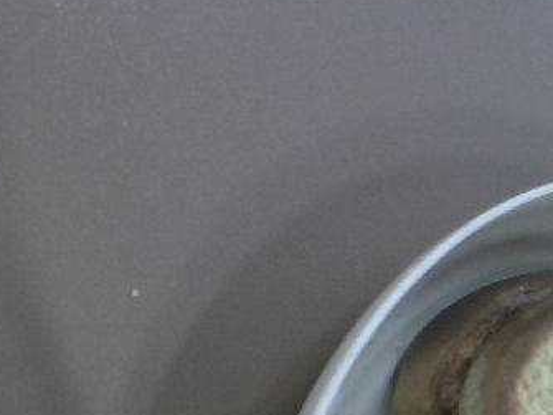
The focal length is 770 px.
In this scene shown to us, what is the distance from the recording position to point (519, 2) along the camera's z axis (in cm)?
21.5

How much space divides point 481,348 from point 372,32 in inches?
3.14

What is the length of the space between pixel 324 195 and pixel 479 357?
5.0cm

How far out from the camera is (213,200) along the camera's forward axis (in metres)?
0.167

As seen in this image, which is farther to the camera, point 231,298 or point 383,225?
point 383,225

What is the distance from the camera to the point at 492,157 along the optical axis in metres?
0.204

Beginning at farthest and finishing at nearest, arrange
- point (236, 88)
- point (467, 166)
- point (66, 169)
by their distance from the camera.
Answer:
point (467, 166), point (236, 88), point (66, 169)

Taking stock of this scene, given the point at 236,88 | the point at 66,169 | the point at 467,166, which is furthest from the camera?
the point at 467,166

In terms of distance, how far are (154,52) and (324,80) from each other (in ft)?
0.137

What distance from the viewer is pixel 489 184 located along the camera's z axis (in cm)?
20.3

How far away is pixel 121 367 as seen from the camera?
0.153 meters

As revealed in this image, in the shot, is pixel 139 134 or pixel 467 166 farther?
pixel 467 166

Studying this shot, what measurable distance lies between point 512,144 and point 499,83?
0.63 inches

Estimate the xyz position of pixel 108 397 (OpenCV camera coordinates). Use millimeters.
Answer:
(-34, 38, 151)

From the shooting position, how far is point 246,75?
6.90 inches

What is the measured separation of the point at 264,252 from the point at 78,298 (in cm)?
4.3

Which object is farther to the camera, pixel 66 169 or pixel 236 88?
pixel 236 88

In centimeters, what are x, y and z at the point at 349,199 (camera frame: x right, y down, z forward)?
(1.7, -0.2, 18.3)

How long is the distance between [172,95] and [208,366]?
0.193 ft

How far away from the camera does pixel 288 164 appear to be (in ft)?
0.581

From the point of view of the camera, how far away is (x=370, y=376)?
170mm

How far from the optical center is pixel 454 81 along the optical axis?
7.95 inches

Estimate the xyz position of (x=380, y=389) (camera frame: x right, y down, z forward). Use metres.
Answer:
(0.023, 0.040, 0.171)
